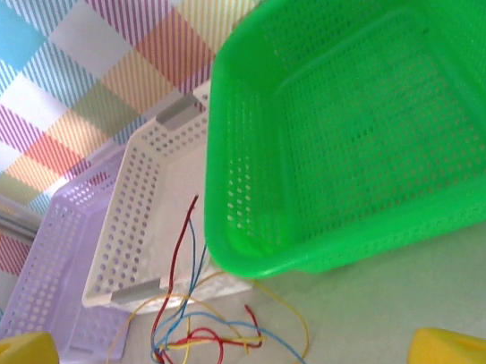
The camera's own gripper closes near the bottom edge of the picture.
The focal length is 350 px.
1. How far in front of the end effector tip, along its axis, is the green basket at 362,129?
30.4 cm.
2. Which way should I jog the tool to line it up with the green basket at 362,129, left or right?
Right.
